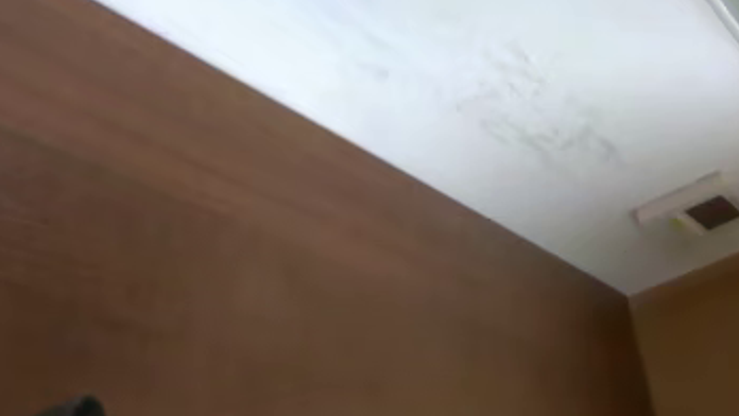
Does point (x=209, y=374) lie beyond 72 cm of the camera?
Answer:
No
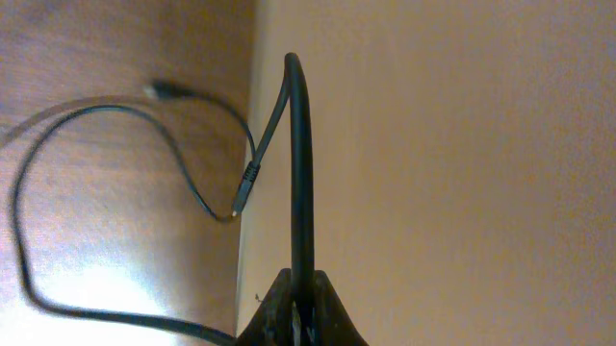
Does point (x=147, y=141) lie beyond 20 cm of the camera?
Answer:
Yes
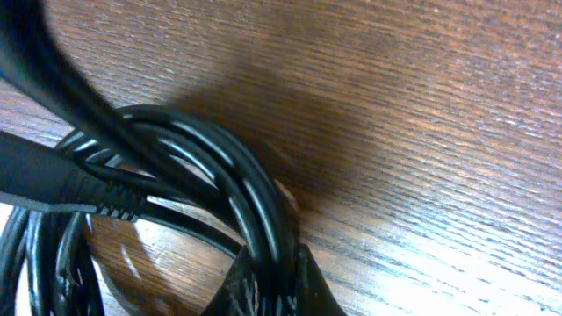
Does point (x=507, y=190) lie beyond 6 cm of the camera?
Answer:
Yes
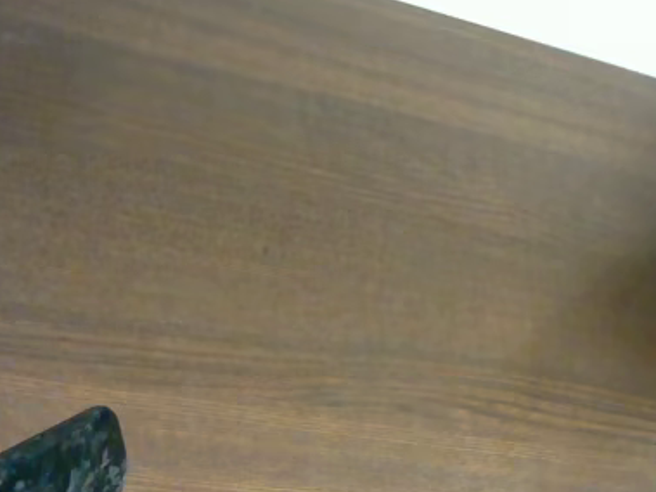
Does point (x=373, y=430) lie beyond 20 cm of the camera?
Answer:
Yes
